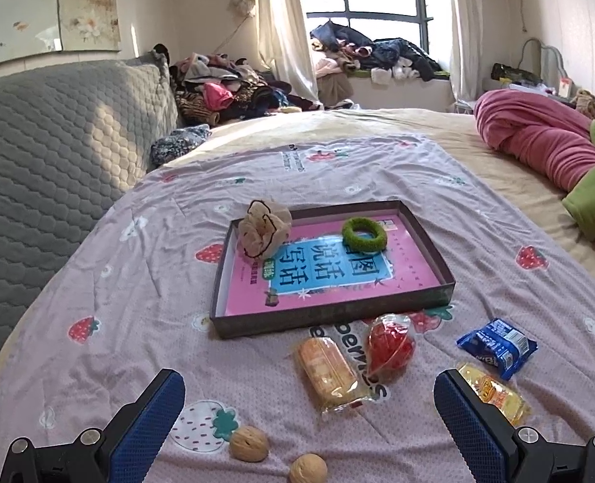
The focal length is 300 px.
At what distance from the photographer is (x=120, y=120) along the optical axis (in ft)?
3.19

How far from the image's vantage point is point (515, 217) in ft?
1.58

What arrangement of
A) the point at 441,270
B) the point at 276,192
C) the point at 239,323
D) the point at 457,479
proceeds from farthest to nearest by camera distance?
1. the point at 276,192
2. the point at 441,270
3. the point at 239,323
4. the point at 457,479

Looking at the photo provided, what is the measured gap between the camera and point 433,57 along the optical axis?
8.695ft

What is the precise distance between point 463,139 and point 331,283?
92.1 cm

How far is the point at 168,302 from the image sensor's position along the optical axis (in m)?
0.40

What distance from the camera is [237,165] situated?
2.733 feet

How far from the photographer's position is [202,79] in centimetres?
166.7

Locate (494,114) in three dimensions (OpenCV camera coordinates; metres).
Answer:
(0.617, -0.438, 0.750)

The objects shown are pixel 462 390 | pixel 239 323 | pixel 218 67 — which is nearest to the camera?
pixel 462 390

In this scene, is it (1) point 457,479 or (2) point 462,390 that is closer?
(2) point 462,390

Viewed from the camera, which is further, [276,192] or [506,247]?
[276,192]

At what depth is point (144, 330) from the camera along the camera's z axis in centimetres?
35.7

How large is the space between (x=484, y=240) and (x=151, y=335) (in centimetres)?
52.9

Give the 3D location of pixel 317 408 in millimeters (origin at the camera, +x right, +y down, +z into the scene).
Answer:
(18, 154, 246)

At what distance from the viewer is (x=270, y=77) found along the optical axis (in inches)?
88.96

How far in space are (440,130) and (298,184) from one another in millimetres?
814

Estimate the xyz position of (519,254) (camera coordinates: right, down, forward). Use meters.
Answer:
(0.355, 0.007, 0.386)

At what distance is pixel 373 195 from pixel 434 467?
489mm

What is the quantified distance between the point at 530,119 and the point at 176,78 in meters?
1.97

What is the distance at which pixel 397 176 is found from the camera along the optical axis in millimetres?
627

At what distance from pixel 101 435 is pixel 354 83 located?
2.96 m

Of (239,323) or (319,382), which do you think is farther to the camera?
(239,323)
